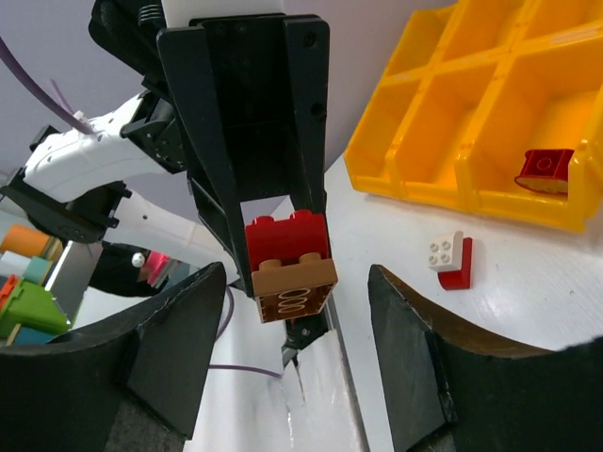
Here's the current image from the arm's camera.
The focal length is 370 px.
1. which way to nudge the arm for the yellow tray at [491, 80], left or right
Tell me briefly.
With the gripper as reference, the yellow tray at [491, 80] sits to the right.
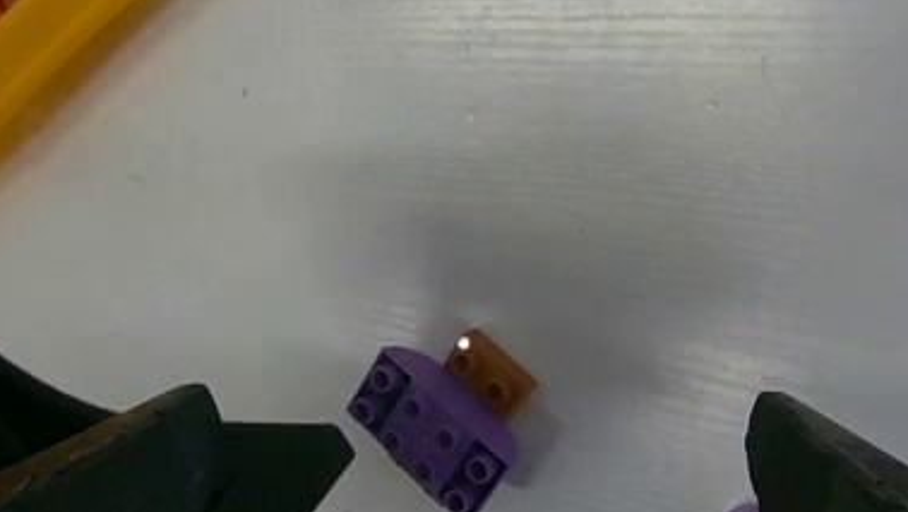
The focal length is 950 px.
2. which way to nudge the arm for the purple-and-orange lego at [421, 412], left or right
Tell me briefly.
With the gripper as reference, the purple-and-orange lego at [421, 412] sits to the left.
